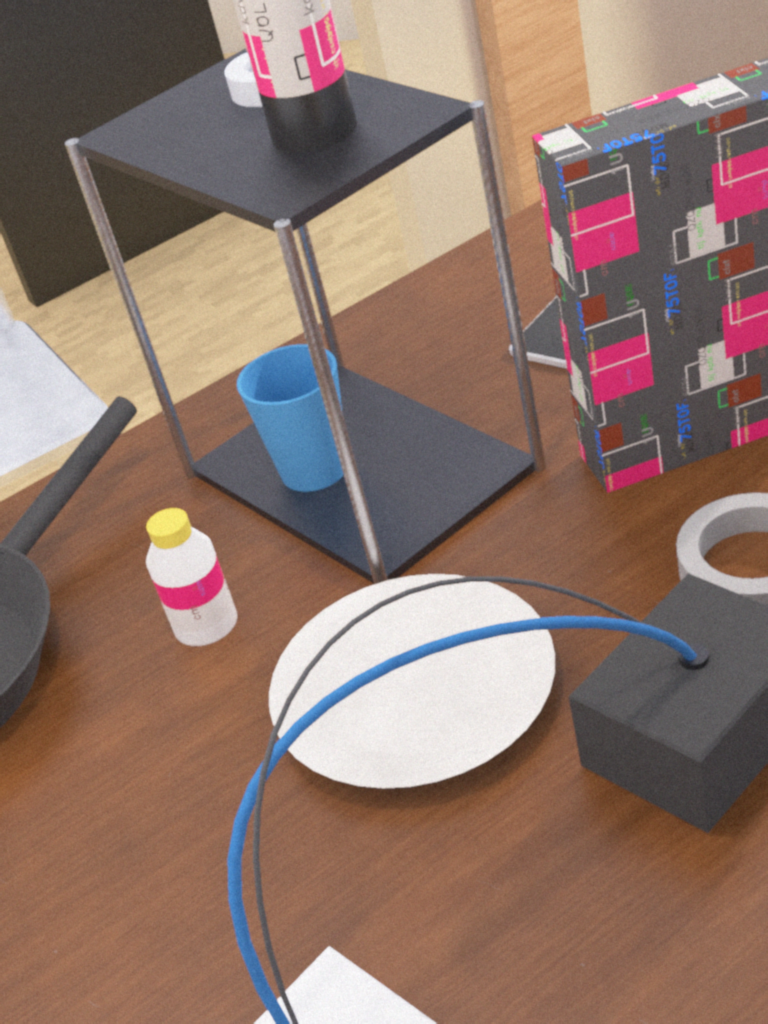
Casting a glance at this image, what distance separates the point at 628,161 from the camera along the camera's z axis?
1.005 meters

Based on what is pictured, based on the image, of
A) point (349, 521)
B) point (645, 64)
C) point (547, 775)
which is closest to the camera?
point (547, 775)

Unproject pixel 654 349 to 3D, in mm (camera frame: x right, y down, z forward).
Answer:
(197, -119, 1101)

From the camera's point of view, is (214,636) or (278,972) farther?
(214,636)

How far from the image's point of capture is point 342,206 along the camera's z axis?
3.633 meters

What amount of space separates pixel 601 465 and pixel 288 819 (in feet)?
1.220

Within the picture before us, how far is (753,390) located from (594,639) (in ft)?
0.812

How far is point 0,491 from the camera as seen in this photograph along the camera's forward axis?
3001mm

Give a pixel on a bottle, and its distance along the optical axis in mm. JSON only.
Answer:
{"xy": [189, 579], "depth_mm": 1088}

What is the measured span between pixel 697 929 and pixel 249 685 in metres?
0.374

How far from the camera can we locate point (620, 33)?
96.26 inches

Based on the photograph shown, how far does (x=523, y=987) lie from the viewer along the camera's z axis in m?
0.854

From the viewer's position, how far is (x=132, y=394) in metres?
3.177

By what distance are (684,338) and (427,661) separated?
11.90 inches

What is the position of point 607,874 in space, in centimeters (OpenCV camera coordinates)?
(13.3, 21.6, 90.0)

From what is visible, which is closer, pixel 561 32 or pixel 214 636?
pixel 214 636

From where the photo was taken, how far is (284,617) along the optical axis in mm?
1134

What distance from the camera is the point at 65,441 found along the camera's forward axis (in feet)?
7.402
